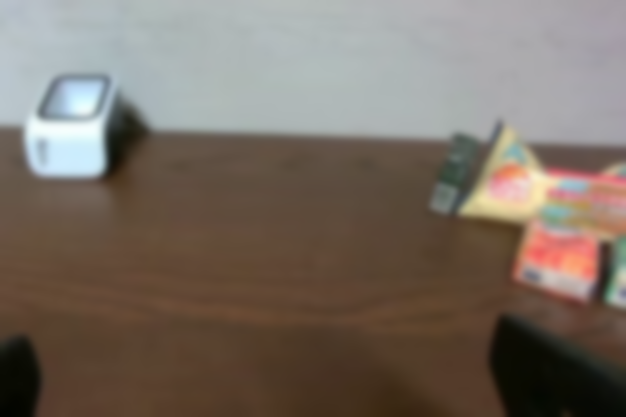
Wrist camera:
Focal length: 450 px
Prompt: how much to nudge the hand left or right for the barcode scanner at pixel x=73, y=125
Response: Best guess: 7.5 in left.

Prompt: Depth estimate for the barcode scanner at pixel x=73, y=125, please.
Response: 18.2 in.

